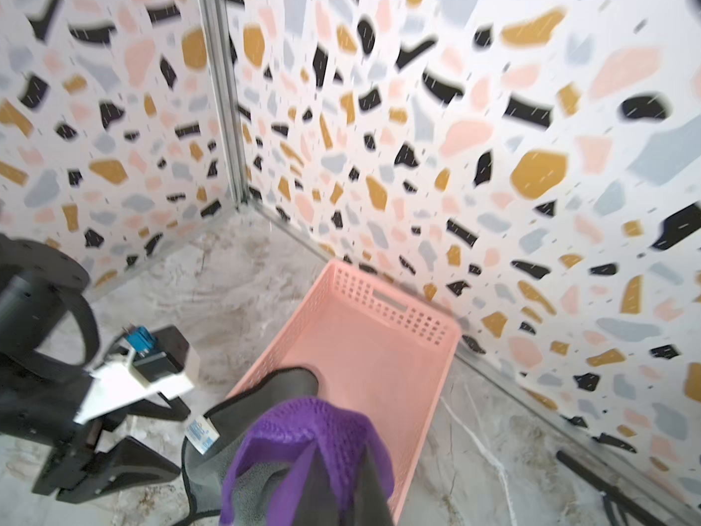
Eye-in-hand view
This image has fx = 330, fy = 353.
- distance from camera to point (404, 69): 45.1 cm.
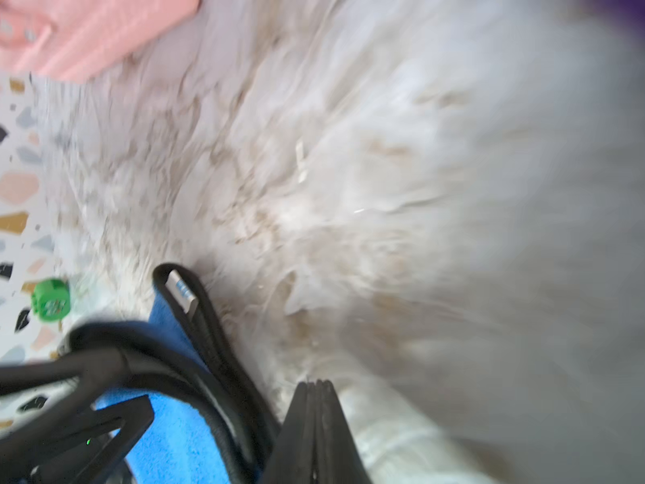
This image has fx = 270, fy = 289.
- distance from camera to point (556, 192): 7.0 cm.
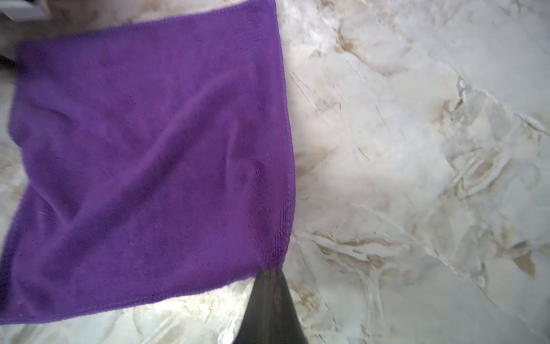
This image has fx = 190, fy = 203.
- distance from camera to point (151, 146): 17.8 cm.
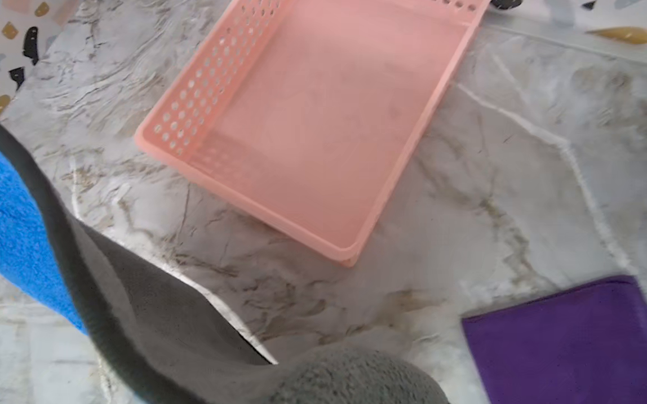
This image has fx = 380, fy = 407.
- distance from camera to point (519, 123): 42.5 cm.
